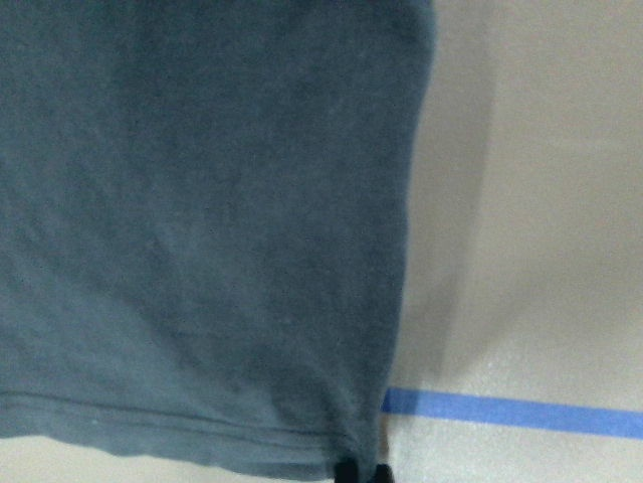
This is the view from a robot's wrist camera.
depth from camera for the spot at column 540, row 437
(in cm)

14.0 centimetres

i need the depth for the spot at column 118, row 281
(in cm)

13.1 centimetres

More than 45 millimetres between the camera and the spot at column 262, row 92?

yes

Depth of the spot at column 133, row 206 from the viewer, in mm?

121 millimetres

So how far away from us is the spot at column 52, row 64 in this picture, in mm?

109 millimetres

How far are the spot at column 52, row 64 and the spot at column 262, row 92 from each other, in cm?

5.1 centimetres

